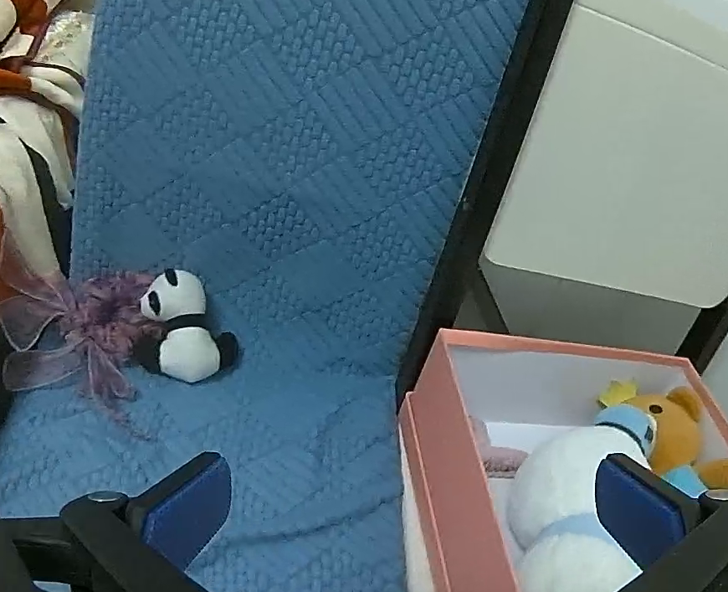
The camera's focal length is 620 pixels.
### What's the distance from my viewpoint to the point at column 331, row 528?
a: 77.0 cm
b: 50.8 cm
b

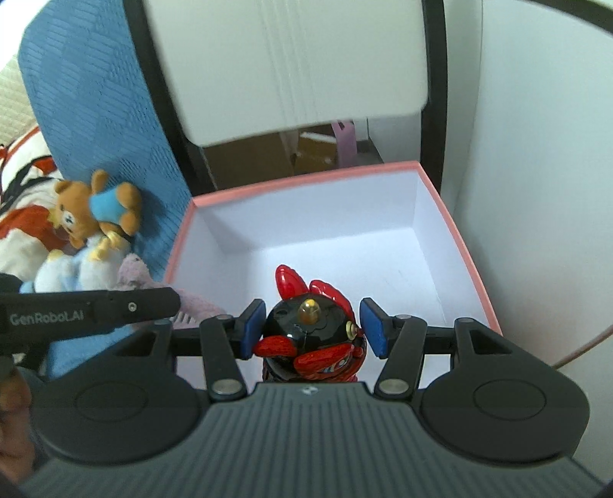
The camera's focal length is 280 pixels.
### What's the distance from my viewpoint to the point at column 257, row 310?
a: 25.9 cm
b: 17.3 cm
c: 11.5 cm
d: 7.7 cm
c

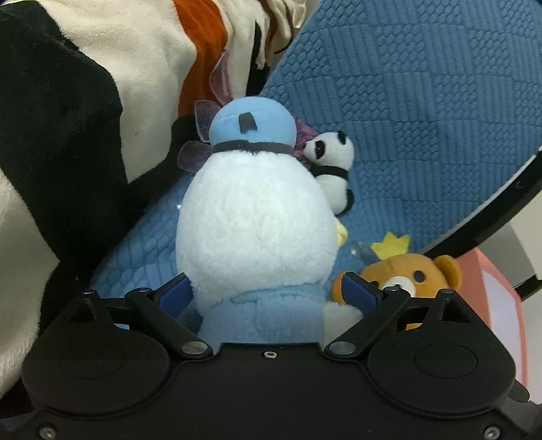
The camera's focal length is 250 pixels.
### What's the distance from my viewpoint to the point at column 177, row 337?
a: 6.3 cm
b: 3.8 cm
a

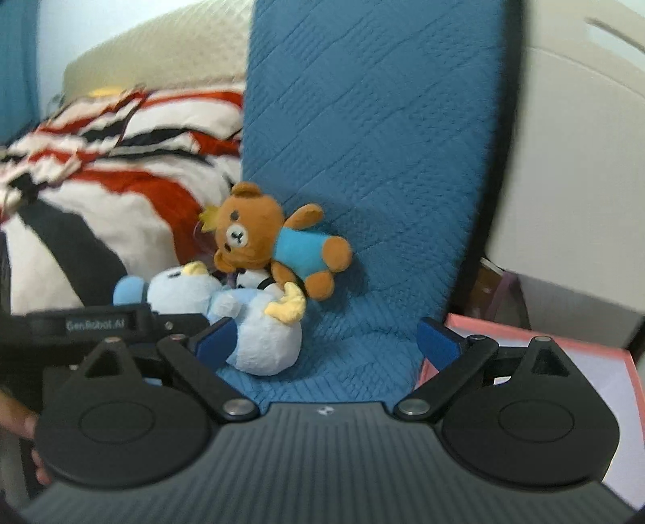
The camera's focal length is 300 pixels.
### What's the distance from my viewpoint to the point at column 308, row 415?
a: 5.4 cm
b: 3.1 cm
c: 15.7 cm
d: 9.2 cm
a

